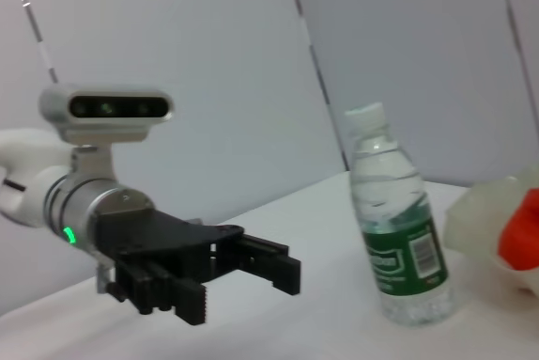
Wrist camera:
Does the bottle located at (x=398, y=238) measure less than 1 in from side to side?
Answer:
No.
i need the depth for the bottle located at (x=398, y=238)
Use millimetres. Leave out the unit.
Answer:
439
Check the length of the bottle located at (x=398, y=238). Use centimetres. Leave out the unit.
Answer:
17.8
